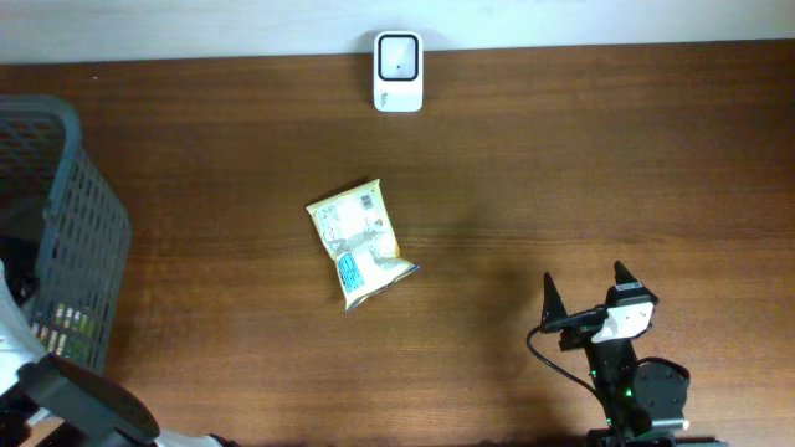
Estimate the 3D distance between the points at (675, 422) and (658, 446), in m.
0.082
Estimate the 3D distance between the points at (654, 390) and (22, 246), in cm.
74.5
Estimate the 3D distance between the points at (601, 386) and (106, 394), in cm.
53.8
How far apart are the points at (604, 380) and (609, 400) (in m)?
0.027
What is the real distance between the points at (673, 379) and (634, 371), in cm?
4.2
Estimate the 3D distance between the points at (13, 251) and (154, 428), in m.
0.296
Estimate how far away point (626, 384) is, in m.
0.618
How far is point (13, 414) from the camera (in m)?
0.428
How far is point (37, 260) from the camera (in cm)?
68.6
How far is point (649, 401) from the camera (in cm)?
59.1
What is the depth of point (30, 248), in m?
0.689
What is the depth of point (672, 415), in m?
0.585
